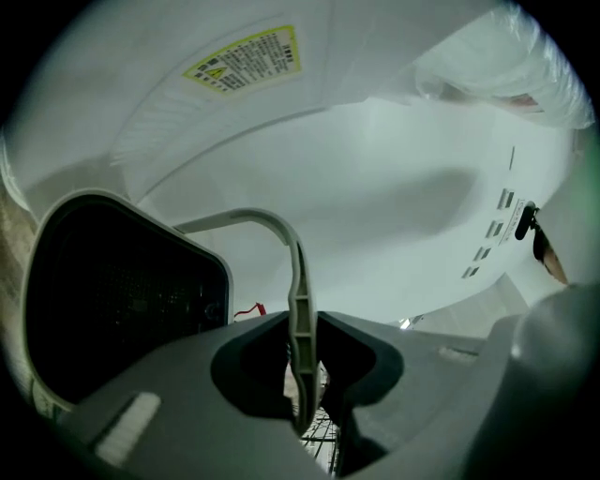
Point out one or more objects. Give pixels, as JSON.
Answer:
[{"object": "yellow label", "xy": [246, 59]}, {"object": "container", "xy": [113, 301]}]

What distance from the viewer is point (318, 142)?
0.23m

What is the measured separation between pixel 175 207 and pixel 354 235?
0.52 metres

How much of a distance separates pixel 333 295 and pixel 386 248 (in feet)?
0.87

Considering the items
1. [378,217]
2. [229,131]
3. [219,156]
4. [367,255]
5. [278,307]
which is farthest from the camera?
[278,307]

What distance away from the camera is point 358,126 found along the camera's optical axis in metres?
0.21

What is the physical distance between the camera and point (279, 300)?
1.821ft

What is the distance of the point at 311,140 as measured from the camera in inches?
9.08

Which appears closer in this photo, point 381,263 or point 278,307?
point 381,263

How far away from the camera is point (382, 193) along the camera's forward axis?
0.28m

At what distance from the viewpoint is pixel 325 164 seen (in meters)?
0.26

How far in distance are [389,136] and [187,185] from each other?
477 mm

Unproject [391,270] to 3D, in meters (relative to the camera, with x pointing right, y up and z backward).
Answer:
(0.302, -0.104, -0.425)

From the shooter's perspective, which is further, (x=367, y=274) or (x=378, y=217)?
(x=367, y=274)

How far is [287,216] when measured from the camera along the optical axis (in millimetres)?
333

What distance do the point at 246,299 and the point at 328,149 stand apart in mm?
621

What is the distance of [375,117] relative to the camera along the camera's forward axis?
193mm

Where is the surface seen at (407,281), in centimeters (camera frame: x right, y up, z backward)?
(40.8, -16.2, -46.0)
